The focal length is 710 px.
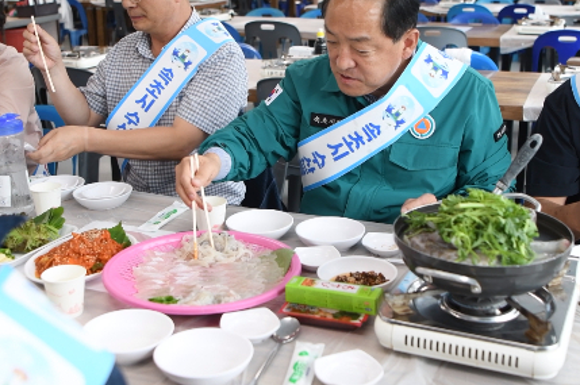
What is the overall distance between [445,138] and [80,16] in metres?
9.04

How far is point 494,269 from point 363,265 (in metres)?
0.55

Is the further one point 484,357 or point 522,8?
point 522,8

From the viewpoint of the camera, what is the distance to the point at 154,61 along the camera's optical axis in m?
2.71

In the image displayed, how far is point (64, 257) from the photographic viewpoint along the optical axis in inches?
67.7

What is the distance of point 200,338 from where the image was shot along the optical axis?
1372 millimetres

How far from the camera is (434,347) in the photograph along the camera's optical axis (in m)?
1.28

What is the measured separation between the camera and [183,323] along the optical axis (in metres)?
1.50

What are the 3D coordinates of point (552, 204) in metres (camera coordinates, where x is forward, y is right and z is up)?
(2.11, 0.79, -0.04)

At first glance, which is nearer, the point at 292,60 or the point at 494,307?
the point at 494,307

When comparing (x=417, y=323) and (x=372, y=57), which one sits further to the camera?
(x=372, y=57)

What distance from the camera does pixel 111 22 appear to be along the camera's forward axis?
1116 centimetres

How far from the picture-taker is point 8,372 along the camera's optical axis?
2.24 ft

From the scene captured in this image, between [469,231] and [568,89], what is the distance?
1.17 meters

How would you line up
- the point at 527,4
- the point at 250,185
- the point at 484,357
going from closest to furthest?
the point at 484,357 < the point at 250,185 < the point at 527,4

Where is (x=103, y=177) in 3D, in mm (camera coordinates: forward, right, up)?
(5333, -1393, 114)

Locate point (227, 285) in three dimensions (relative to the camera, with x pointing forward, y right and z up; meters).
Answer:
(1.63, -0.14, -0.21)

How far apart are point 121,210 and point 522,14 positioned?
6.47 meters

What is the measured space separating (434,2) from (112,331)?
8.26 meters

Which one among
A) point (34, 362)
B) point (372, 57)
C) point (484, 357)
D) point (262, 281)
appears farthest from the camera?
point (372, 57)

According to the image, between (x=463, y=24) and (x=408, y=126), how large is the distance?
5.00 metres

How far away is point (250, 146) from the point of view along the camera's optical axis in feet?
7.57

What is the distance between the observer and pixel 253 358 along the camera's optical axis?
134 cm
